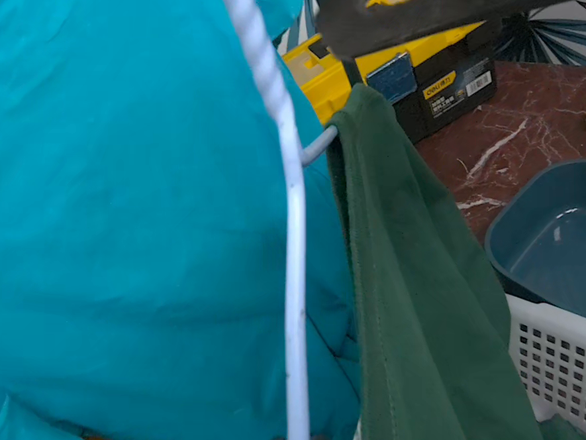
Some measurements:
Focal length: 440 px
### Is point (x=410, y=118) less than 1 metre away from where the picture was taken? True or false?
true

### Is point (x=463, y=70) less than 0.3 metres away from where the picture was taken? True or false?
false

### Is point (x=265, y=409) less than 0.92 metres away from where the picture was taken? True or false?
true

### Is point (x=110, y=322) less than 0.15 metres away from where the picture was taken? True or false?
false

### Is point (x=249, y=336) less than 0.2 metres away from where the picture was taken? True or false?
false

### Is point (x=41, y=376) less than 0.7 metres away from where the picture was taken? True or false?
true

